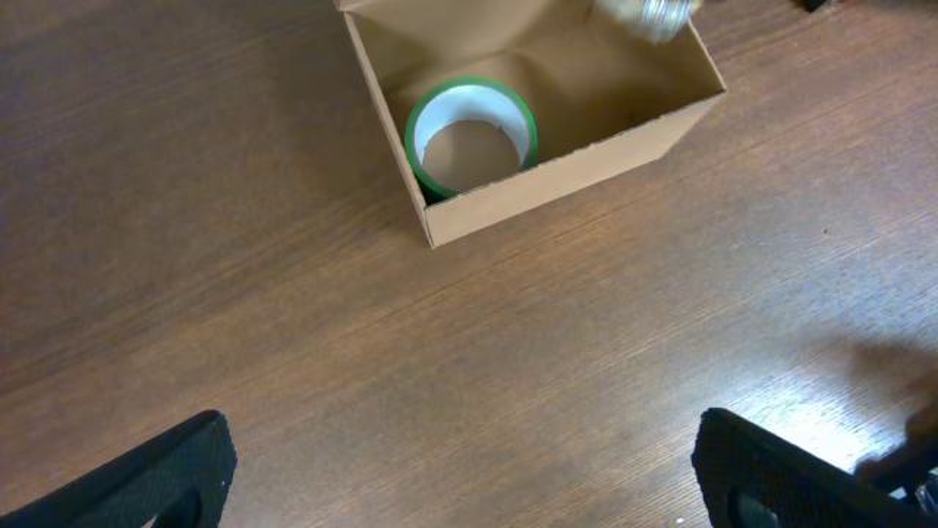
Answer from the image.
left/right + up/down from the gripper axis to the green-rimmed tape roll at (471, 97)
right 0.1 cm; up 3.0 cm
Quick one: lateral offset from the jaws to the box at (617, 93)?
right 11.9 cm
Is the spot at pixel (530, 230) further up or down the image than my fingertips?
up
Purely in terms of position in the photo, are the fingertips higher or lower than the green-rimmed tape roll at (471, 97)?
lower
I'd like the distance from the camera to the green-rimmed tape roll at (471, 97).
34.2 cm
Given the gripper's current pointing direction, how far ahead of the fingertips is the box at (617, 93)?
33.2 cm
